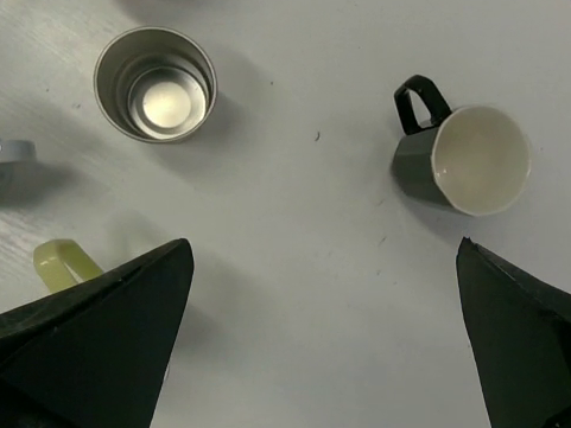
[request] To move the view from the yellow mug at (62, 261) over to the metallic cup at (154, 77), should the camera pan left or right?
[reply] right
[request] Is the yellow mug's pixel column index in the image lower than the metallic cup's?
[reply] yes
[request] In standard image coordinates, where y grows downward, which of the yellow mug or the metallic cup has the larger y value?
[reply] the yellow mug
